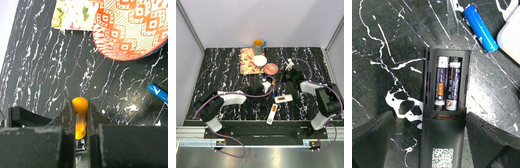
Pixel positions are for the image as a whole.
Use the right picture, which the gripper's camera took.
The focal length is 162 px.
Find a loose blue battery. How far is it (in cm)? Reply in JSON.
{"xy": [480, 27], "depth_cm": 13.5}
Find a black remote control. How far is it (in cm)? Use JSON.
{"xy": [442, 159], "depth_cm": 14.6}
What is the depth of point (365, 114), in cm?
15.1
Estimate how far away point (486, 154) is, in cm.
9.5
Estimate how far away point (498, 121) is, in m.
0.160
